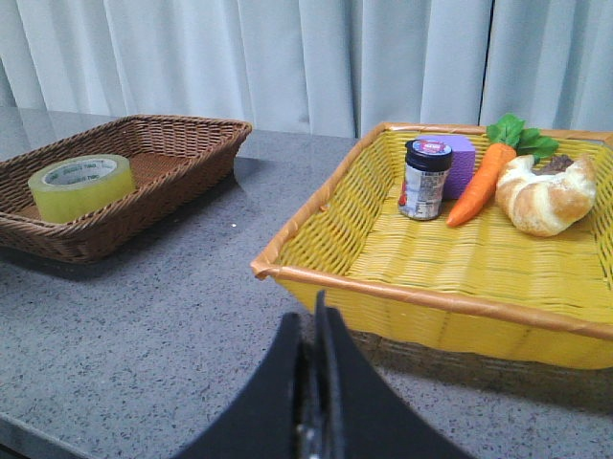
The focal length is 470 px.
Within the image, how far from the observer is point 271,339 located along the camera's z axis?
377 mm

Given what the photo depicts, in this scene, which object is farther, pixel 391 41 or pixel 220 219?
pixel 391 41

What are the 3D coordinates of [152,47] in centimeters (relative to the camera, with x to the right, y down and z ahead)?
(-29.2, -33.1, 91.8)

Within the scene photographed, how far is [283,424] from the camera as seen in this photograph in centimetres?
6.9

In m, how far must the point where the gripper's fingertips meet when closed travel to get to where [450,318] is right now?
0.20

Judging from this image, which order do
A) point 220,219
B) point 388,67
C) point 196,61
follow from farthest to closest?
1. point 196,61
2. point 388,67
3. point 220,219

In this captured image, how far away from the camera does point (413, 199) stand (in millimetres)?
509

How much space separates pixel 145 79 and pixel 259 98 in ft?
0.87

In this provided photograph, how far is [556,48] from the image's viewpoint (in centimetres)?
65.4

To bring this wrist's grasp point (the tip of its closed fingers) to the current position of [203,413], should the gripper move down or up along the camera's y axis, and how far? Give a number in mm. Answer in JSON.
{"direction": "down", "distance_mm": 99}

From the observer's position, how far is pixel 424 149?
19.26 inches

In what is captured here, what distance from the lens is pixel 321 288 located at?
31.6 centimetres

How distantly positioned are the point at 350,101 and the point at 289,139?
12.1 cm

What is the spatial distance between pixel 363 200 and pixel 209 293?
19.7 cm

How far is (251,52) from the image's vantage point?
826 millimetres

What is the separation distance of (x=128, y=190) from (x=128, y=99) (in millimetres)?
522

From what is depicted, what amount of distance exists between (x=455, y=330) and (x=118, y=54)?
2.942 feet

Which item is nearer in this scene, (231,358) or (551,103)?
(231,358)

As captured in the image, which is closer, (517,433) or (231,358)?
(517,433)

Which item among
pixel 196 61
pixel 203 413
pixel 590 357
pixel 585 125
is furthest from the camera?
pixel 196 61

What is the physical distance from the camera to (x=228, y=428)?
0.07 meters

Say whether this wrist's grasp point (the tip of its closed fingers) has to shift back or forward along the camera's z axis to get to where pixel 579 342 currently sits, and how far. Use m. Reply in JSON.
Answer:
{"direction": "forward", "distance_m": 0.158}

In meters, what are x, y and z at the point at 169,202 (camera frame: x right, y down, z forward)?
(-0.159, -0.019, 0.559)

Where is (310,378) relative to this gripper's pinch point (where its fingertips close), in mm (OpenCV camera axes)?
(-2, 1, -20)

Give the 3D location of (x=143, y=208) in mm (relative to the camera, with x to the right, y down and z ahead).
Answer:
(-174, -10, 512)

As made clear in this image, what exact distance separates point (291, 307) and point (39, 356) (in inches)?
8.02

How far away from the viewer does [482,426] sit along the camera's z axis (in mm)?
297
